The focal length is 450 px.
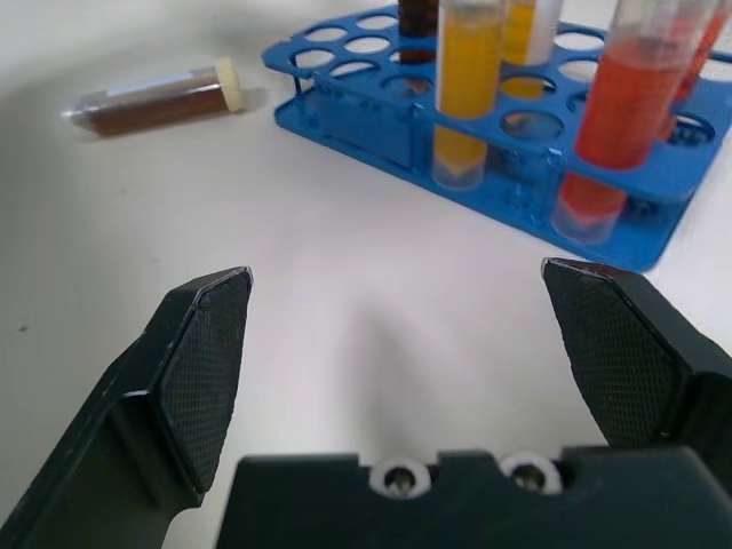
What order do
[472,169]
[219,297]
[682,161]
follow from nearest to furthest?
[219,297]
[682,161]
[472,169]

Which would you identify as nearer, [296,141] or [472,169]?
[472,169]

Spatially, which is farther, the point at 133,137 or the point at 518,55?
the point at 133,137

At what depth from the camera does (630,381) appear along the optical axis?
0.071 metres

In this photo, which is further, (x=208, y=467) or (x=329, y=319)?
(x=329, y=319)

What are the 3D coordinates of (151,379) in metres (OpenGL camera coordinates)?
(-0.028, -0.014, -0.061)

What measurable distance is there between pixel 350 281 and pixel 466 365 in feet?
0.204

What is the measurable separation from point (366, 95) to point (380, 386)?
5.79 inches

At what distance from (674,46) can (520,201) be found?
0.086 meters

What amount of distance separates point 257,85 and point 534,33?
0.631 ft

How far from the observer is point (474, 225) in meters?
0.220

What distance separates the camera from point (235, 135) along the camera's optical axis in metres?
0.287

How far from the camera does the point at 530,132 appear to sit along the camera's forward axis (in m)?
0.208

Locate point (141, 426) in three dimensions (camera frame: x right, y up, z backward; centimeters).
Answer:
(-3.0, -2.1, -6.1)

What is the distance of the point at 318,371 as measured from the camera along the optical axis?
170mm

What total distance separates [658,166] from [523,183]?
0.197 feet

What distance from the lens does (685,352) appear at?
62 millimetres

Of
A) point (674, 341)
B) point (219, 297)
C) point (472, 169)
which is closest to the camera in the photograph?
point (674, 341)

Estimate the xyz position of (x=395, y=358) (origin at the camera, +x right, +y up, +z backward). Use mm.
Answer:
(13, -32, -172)

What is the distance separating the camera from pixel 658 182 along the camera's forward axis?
173 millimetres

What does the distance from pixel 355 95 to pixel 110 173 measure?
154 millimetres

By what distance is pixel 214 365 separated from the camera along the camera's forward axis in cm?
7.9

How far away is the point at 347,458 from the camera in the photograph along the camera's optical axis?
0.054 m
